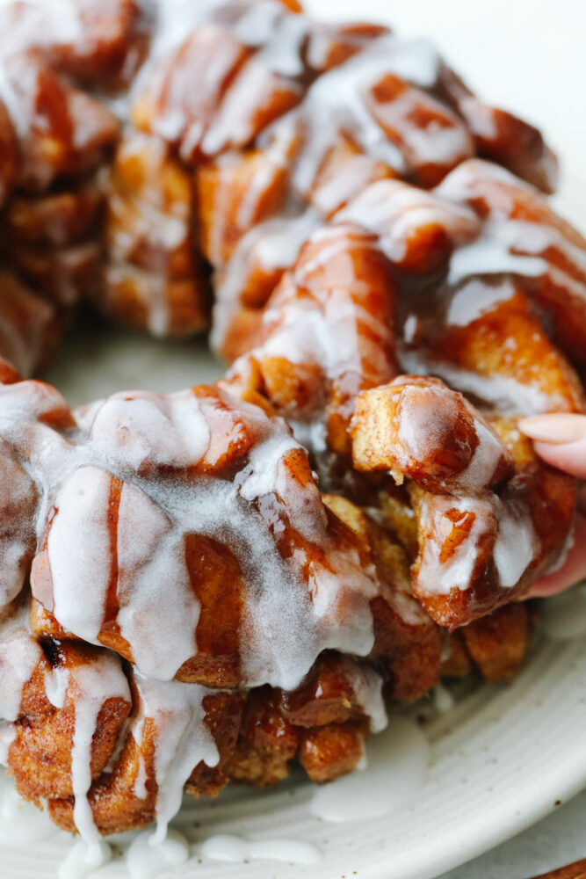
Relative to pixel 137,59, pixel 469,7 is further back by 129 mm.
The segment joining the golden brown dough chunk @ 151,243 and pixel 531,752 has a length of 178 mm.
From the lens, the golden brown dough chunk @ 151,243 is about 410 mm away.
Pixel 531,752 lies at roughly 318 mm from the camera.
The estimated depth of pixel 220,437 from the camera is 297 mm.
